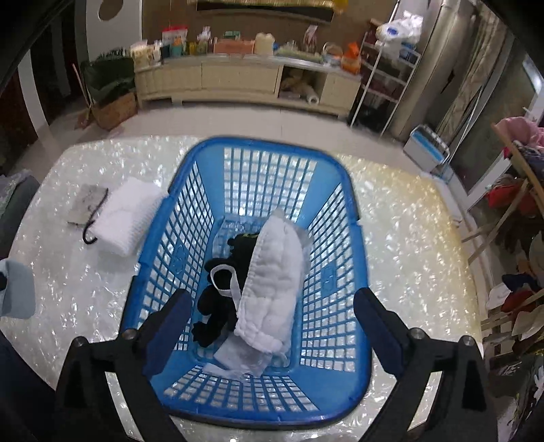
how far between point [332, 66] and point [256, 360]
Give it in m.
Around 1.611 m, point to point.

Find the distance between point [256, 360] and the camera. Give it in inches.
I'd say 7.9 in.

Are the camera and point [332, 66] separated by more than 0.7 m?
yes

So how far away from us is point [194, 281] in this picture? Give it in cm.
23.2 cm from the camera.

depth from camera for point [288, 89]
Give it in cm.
Somewhere near 133.9 cm.

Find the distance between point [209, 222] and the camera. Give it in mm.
Its depth is about 279 mm.

